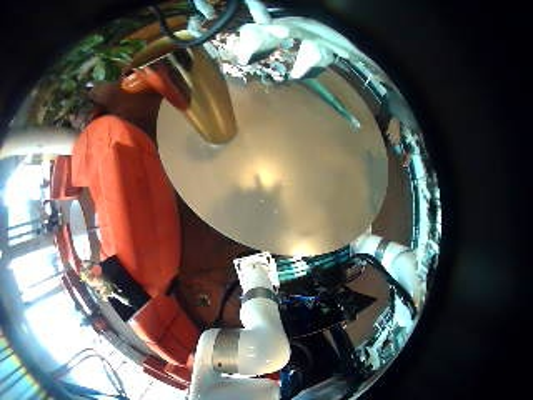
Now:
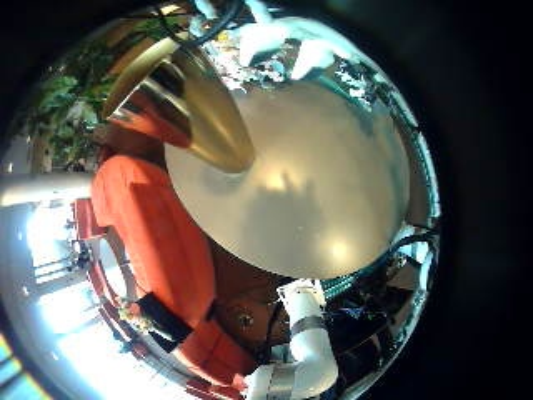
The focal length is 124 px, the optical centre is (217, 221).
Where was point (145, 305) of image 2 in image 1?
[107, 267]
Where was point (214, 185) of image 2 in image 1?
[195, 152]
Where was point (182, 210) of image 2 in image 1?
[160, 179]
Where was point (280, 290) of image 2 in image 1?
[237, 262]
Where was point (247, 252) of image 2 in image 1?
[212, 216]
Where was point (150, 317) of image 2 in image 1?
[111, 280]
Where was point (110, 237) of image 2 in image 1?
[83, 199]
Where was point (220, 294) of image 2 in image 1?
[183, 270]
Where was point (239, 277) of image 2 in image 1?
[202, 255]
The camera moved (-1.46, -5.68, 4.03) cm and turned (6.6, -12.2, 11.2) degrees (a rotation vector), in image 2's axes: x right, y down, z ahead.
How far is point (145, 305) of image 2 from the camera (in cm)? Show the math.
Match in image 1: (107, 267)
Lens distortion: too large to triangulate
Depth by eye ≈ 60.4 cm
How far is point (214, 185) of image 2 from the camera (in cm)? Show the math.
Match in image 1: (195, 152)
Lens distortion: too large to triangulate
Depth by eye ≈ 31.9 cm
